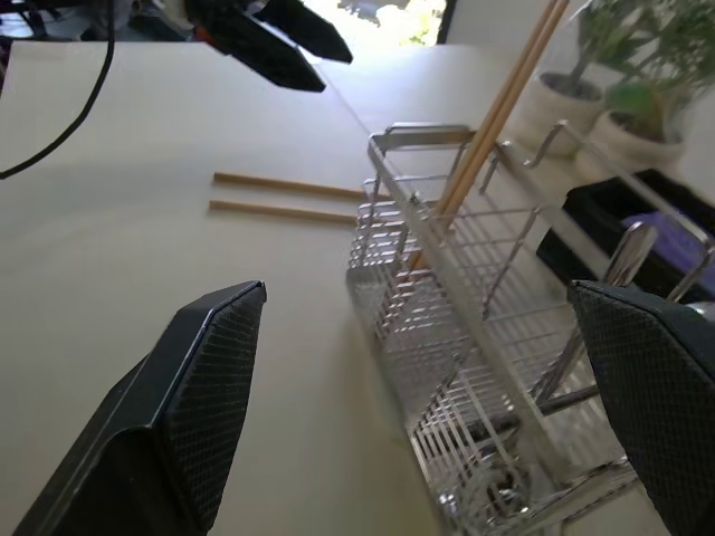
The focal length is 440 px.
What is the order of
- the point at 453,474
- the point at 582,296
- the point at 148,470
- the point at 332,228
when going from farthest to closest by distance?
the point at 332,228 → the point at 453,474 → the point at 582,296 → the point at 148,470

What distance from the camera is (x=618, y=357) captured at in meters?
0.083

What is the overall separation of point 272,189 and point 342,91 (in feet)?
0.873

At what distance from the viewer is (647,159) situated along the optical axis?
506 mm

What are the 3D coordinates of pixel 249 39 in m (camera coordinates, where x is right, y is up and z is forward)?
(-0.066, 0.148, 0.283)

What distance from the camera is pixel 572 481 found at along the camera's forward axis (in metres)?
0.151

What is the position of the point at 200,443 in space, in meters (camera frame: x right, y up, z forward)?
(-0.022, -0.026, 0.065)

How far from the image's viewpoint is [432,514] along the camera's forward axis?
251 millimetres

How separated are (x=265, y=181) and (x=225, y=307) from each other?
1.262ft

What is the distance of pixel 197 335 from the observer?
0.230ft

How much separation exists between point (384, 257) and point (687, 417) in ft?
0.905

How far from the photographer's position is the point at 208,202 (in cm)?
41.9

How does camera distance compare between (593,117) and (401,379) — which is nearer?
(401,379)

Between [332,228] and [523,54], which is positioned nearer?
[523,54]

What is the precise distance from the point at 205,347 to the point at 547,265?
38.9 cm

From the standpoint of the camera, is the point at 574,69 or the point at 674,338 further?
the point at 574,69

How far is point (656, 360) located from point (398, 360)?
244 mm

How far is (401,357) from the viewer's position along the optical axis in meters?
0.311

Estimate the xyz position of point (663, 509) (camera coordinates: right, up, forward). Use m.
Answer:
(0.050, -0.039, 0.069)

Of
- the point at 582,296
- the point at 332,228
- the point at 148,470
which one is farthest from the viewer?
the point at 332,228

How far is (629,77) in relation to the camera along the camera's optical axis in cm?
49.4

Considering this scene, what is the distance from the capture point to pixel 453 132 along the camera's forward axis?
0.280 meters

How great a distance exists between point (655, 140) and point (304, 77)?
0.431 meters
